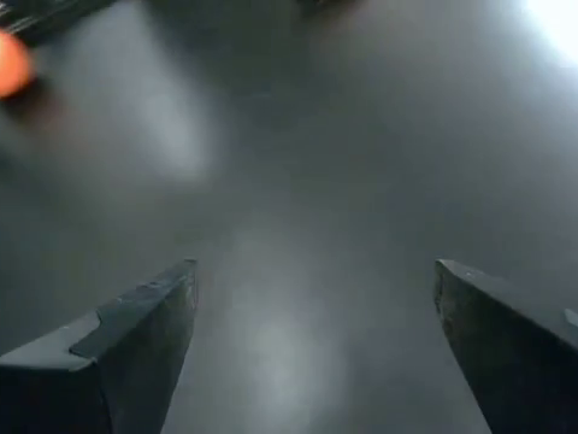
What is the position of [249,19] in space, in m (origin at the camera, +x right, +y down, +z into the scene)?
(-0.043, -0.218, 0.433)

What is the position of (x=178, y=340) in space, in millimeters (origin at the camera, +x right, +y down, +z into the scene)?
(-26, 29, 92)

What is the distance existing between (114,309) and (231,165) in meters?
0.282

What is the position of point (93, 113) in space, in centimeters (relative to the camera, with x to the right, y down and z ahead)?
(-21.0, -11.1, 42.1)

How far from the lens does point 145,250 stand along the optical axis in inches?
13.07

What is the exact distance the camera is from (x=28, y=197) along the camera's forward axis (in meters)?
0.388

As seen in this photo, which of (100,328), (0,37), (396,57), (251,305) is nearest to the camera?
(100,328)

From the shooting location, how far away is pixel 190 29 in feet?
1.468

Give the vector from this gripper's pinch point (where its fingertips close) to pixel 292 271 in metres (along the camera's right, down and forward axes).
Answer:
(-0.008, 0.023, 0.188)

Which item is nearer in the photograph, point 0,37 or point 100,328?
point 100,328

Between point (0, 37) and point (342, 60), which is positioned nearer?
point (342, 60)

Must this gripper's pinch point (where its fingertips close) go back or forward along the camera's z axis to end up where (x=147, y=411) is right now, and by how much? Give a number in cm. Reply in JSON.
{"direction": "back", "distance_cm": 3.2}

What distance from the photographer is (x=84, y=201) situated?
0.370m

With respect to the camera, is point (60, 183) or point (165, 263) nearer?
point (165, 263)

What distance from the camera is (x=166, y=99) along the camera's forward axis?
15.97 inches

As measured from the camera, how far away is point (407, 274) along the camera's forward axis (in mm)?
279

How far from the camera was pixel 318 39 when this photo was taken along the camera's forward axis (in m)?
0.398

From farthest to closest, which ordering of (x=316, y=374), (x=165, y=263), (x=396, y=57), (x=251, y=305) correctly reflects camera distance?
(x=396, y=57)
(x=165, y=263)
(x=251, y=305)
(x=316, y=374)

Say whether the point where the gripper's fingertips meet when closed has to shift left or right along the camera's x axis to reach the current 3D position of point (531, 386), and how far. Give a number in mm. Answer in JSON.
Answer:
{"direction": "right", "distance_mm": 34}

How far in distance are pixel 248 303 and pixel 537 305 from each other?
0.775 ft

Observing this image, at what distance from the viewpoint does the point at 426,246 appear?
11.22 inches

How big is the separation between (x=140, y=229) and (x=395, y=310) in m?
0.221

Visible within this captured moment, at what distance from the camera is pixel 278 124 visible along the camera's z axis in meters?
0.361

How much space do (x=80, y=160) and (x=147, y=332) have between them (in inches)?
14.78

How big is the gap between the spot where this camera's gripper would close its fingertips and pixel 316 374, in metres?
0.178

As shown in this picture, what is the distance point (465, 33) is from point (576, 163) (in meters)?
0.158

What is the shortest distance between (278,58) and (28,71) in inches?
11.69
